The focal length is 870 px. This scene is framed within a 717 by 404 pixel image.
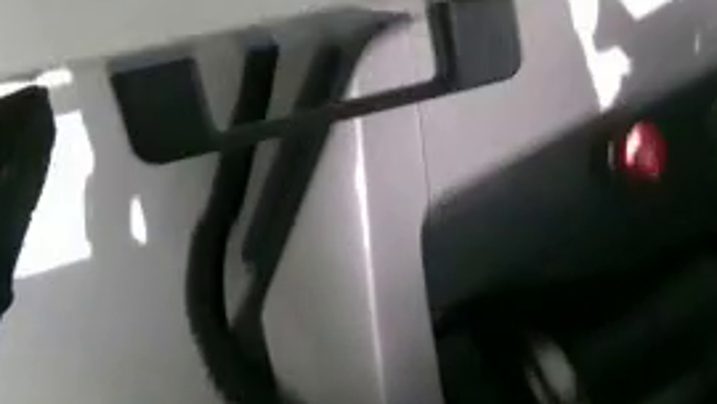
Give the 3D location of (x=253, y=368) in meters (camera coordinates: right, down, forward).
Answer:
(-0.058, 0.092, 0.482)

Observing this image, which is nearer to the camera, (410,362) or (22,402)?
(410,362)

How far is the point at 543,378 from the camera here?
52.0cm

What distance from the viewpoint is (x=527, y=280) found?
49.6 cm

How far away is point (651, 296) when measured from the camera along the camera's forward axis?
1.740 ft

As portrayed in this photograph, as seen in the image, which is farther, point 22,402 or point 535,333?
point 22,402

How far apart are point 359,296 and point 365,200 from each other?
52mm

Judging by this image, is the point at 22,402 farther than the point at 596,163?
Yes

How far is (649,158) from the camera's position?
1.602ft

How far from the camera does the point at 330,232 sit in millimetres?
468

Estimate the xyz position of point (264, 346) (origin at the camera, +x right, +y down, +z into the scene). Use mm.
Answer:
(-53, 80, 484)

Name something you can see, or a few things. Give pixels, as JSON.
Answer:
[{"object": "handle", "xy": [290, 97]}]

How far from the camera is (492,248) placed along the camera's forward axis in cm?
48.3

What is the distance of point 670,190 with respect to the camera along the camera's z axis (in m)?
0.501

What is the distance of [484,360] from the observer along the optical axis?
0.500 metres

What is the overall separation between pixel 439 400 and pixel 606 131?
174 millimetres

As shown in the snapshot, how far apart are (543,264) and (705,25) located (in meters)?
0.161

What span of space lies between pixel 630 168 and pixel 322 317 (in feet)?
0.628
